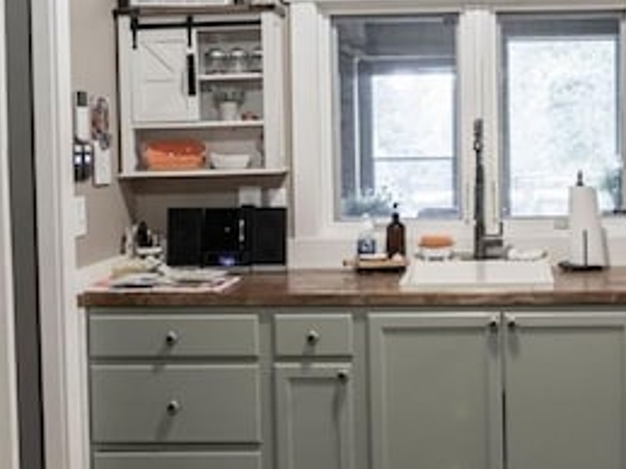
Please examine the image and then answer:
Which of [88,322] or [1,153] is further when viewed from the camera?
[88,322]

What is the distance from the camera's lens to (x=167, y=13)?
11.6 feet

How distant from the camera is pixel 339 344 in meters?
3.06

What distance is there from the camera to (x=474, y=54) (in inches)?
140

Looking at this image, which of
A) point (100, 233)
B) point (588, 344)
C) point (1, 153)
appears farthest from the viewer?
point (100, 233)

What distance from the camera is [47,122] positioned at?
2.97 m

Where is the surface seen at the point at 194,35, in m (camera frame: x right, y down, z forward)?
(-0.43, -0.75, 3.54)

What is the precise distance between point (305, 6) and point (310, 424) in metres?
1.57

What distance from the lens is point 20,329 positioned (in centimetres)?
303

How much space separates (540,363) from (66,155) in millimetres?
1618

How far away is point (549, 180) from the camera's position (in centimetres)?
359

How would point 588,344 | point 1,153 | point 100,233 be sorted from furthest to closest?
point 100,233
point 588,344
point 1,153

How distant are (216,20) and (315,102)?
0.48 m

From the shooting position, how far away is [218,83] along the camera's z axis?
3.62 m

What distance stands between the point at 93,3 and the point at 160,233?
90 centimetres

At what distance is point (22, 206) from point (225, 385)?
840 millimetres

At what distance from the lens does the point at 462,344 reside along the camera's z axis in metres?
2.99

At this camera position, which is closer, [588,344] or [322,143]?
[588,344]

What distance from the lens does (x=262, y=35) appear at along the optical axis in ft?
11.6

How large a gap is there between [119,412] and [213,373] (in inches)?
13.3

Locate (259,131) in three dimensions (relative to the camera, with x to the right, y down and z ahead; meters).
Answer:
(-0.20, -0.40, 3.65)

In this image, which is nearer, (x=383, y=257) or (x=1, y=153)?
(x=1, y=153)

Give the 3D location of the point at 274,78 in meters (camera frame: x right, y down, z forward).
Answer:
(-0.14, -0.59, 3.56)
